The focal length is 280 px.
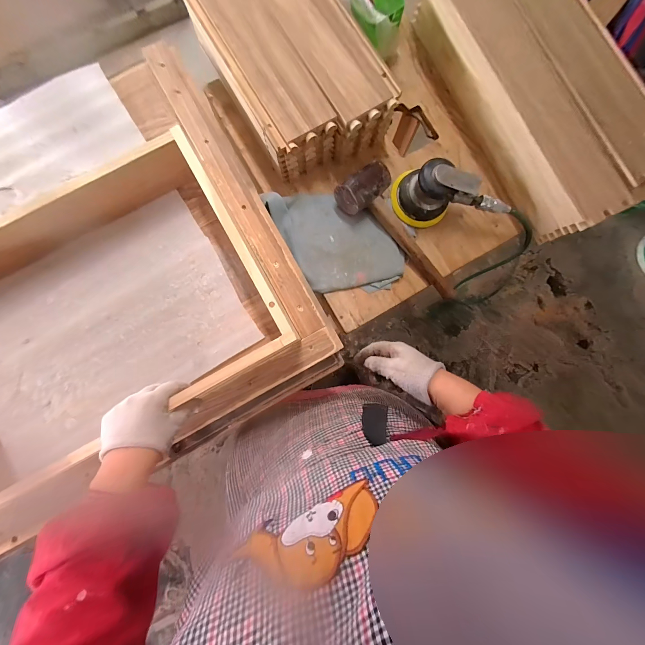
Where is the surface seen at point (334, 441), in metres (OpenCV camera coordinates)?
(0.015, 0.143, 0.342)

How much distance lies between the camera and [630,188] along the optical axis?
1.575ft

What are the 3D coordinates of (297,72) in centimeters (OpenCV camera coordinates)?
(-4.2, -42.1, 47.9)

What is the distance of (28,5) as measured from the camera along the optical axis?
1.178 m

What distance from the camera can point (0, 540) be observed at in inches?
18.41

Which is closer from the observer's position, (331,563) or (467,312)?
(331,563)

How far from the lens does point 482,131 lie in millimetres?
563

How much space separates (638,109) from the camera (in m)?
0.490

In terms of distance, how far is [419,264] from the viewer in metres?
0.542

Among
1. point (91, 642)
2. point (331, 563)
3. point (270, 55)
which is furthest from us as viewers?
point (270, 55)

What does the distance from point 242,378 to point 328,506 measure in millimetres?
286

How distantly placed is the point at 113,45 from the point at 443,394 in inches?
82.45

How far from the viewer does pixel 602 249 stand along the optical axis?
1357mm

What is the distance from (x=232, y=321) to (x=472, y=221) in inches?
20.03

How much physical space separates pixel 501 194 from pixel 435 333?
78.5cm

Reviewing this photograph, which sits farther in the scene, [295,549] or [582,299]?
[582,299]

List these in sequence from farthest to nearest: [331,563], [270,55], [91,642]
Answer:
[270,55], [91,642], [331,563]

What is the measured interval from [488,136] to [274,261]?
19.24 inches

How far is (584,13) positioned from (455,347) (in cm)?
104.4

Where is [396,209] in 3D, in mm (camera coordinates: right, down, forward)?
(145, -222, 558)

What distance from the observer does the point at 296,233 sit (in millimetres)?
548

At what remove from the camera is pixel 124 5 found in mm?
1278

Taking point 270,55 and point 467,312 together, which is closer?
point 270,55
